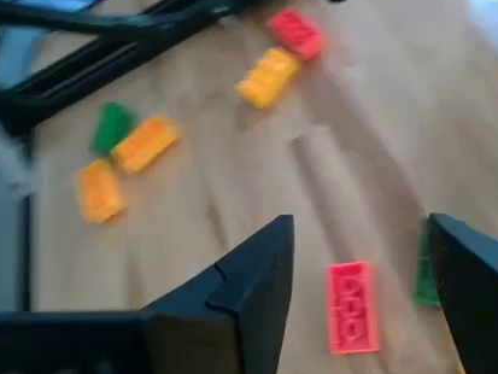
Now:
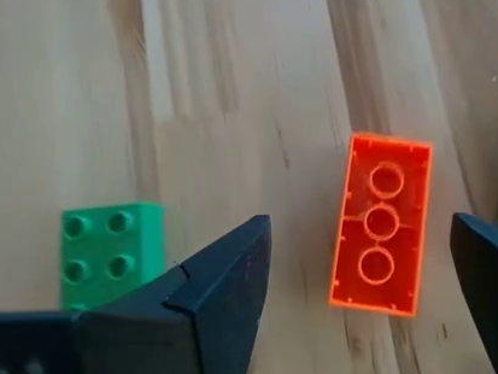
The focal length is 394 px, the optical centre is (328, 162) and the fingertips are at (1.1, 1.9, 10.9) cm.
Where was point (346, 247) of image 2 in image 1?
[336, 323]
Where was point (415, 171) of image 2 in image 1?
[362, 277]
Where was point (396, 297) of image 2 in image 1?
[365, 343]
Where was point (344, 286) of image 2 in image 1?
[337, 343]
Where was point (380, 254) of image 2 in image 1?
[353, 323]
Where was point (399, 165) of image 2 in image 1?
[354, 276]
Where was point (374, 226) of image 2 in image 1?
[348, 309]
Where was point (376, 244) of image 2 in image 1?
[350, 318]
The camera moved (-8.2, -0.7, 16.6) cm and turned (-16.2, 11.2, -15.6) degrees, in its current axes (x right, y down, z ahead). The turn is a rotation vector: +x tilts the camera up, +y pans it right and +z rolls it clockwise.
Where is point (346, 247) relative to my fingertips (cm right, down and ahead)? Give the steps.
In image 1: (336, 323)
Lens distortion: small
Corrected for the turn = (336, 323) rotated by (16.2, -11.2, 15.6) degrees = (234, 193)
Shift in x = 234 − 346 = -112 px
Pixels from centre = 234 − 328 = -94 px
Depth = (focal length × move right − pixels from centre × move ahead) / shift = (394 × (-8.2) − (-94) × 16.6) / (-112) = (-3230.8 − (-1560.4)) / (-112) = -1670.4 / (-112) = 14.9 cm
Right of the camera = (x − centre x) × depth / focal length = (346 − 328) × 14.9 / 394 = 0.7 cm
Down from the camera = (y − centre y) × depth / focal length = (247 − 162) × 14.9 / 394 = 3.2 cm
From the fingertips = (right, down, depth) − fingertips = (0.7, 3.2, 14.9) − (1.1, 1.9, 10.9) = (-0.4, 1.3, 4.0) cm
If I closed now, would that point be between the fingertips? no
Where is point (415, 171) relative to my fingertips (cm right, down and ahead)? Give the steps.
In image 1: (362, 277)
Lens distortion: small
Corrected for the turn = (362, 277) rotated by (16.2, -11.2, 15.6) degrees = (269, 158)
Shift in x = 269 − 415 = -146 px
Pixels from centre = 269 − 328 = -59 px
Depth = (focal length × move right − pixels from centre × move ahead) / shift = (394 × (-8.2) − (-59) × 16.6) / (-146) = (-3230.8 − (-979.4)) / (-146) = -2251.4 / (-146) = 15.4 cm
Right of the camera = (x − centre x) × depth / focal length = (415 − 328) × 15.4 / 394 = 3.4 cm
Down from the camera = (y − centre y) × depth / focal length = (171 − 162) × 15.4 / 394 = 0.4 cm
From the fingertips = (right, down, depth) − fingertips = (3.4, 0.4, 15.4) − (1.1, 1.9, 10.9) = (2.3, -1.5, 4.5) cm
If I closed now, would that point be between the fingertips? no
